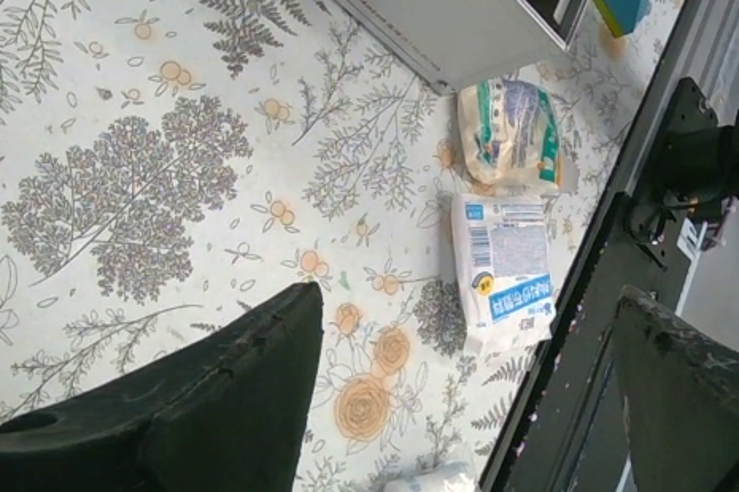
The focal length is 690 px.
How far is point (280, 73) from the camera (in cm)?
41.4
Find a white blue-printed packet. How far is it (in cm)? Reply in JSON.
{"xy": [499, 227], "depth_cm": 49.2}
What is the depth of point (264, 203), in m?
0.40
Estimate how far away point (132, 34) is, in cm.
35.9
